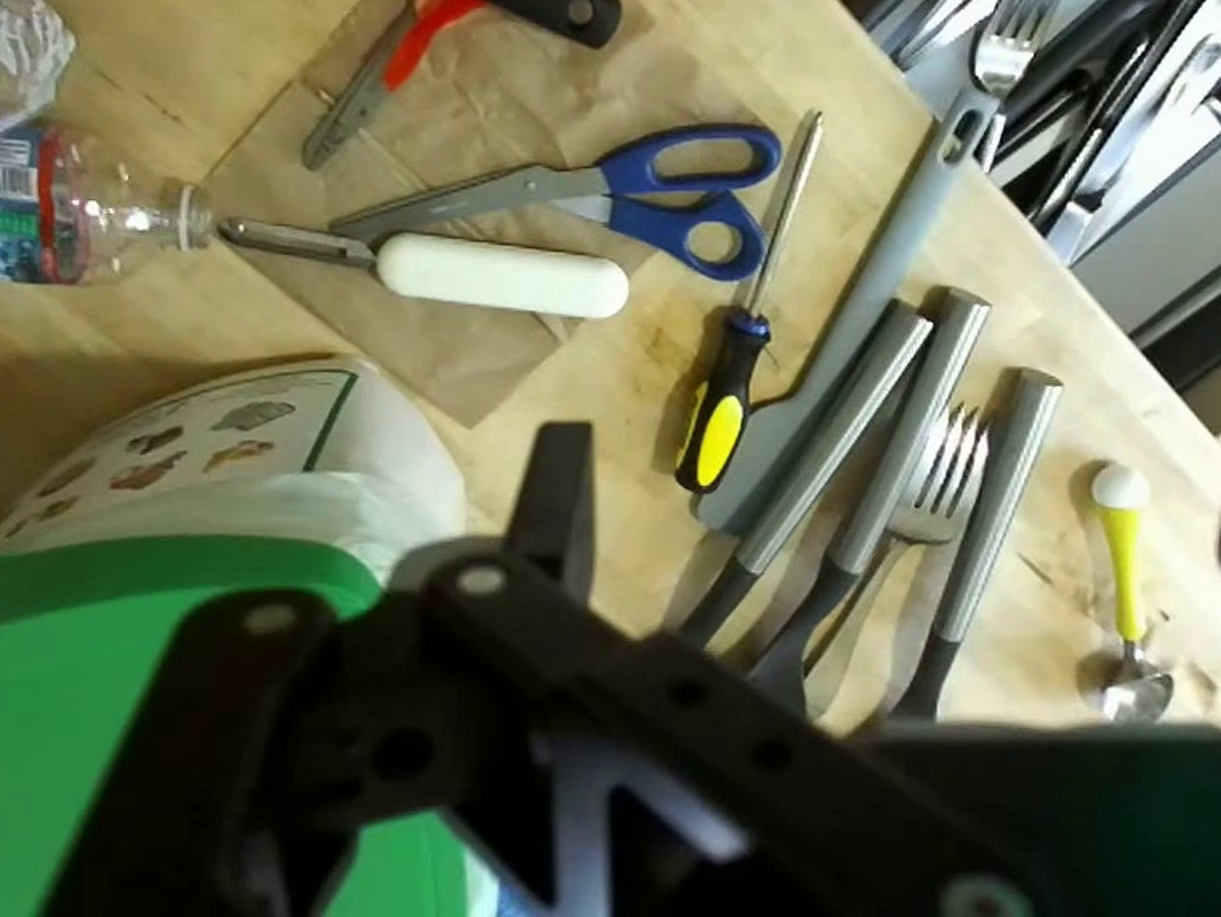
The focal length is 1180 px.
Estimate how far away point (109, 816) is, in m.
0.084
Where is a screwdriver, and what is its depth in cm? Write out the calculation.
Location: (720, 409)
Endpoints: (696, 493), (806, 116)
Apparent size = √((806 - 696)² + (493 - 116)²) = 393 px
Actual size ≈ 19.1 cm
Distance = focal length × actual size / apparent size = 1180 × 19.1 / 393 = 57.3 cm
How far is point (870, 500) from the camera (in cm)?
60.4
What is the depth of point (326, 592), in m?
0.366
